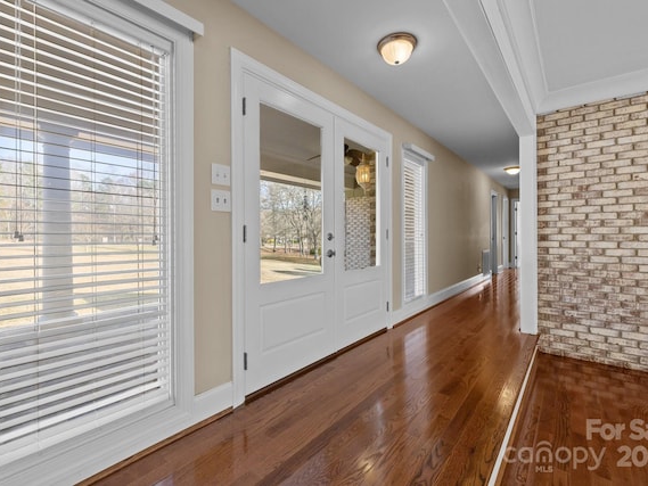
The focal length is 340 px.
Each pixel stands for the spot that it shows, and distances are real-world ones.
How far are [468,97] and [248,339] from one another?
119 inches

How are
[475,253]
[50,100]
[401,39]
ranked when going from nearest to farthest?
[50,100]
[401,39]
[475,253]

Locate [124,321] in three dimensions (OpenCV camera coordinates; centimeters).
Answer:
(-93, 37, 163)

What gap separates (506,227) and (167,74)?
32.3ft

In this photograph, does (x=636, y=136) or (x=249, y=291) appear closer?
(x=249, y=291)

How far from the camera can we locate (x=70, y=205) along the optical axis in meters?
1.47

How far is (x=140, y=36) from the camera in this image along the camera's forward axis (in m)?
1.64

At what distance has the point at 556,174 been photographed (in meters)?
3.16

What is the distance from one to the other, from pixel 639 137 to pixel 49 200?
4034mm

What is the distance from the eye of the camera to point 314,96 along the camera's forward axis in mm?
2631

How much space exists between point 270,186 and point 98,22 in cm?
118

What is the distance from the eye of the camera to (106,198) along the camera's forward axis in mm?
1581

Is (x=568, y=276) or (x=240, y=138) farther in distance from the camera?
(x=568, y=276)

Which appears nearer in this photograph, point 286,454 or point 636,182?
point 286,454

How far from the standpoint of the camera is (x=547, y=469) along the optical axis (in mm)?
1679

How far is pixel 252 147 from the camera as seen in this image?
218 centimetres

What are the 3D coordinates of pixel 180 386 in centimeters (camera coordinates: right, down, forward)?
(-74, 74, 179)

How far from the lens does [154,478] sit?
148 cm

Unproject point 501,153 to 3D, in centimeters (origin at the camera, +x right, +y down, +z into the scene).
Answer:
(299, -151, 556)

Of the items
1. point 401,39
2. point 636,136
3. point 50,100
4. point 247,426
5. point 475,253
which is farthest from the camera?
point 475,253

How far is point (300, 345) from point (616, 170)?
121 inches

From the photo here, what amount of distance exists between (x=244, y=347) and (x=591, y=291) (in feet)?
10.1

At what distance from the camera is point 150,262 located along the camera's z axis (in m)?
1.73
